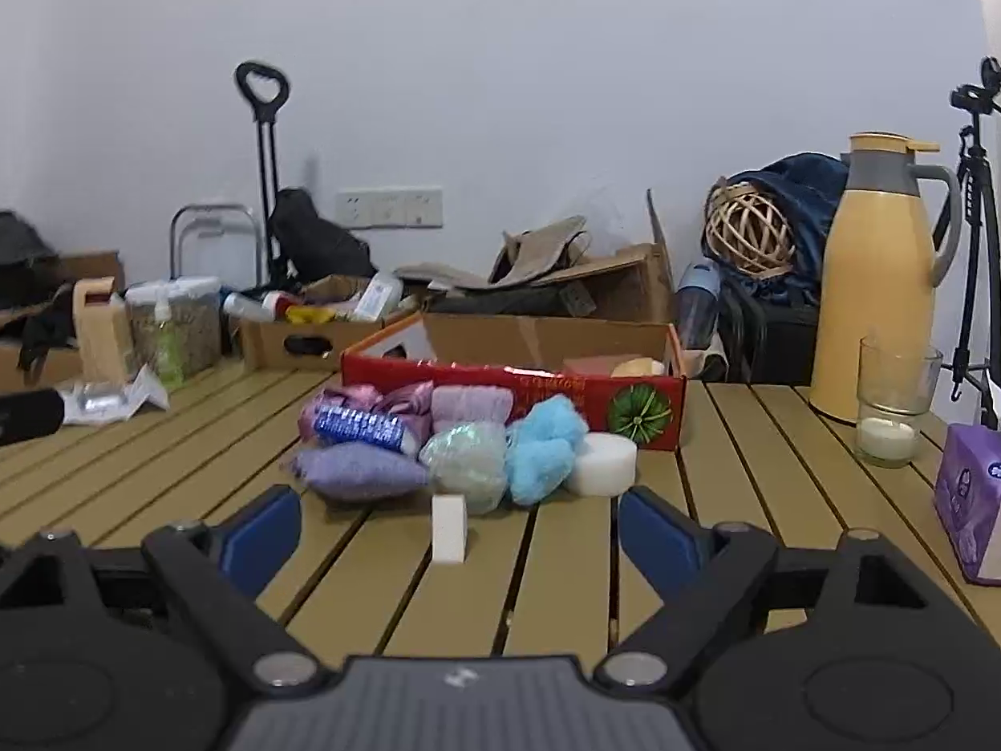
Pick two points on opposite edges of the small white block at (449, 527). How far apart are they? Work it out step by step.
Real span ≈ 4.6 cm
Opposite edges: (449, 493), (449, 565)
Apparent span = 565 - 493 = 72 px
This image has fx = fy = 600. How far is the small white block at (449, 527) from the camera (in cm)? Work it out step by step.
Depth = focal length · real span / apparent span = 600 · 4.6 / 72 = 38.3 cm
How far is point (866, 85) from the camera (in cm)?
100.3
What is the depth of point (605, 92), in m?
1.15
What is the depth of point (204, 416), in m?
0.61
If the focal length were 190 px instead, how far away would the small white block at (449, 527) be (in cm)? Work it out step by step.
Depth = focal length · real span / apparent span = 190 · 4.6 / 72 = 12.1 cm
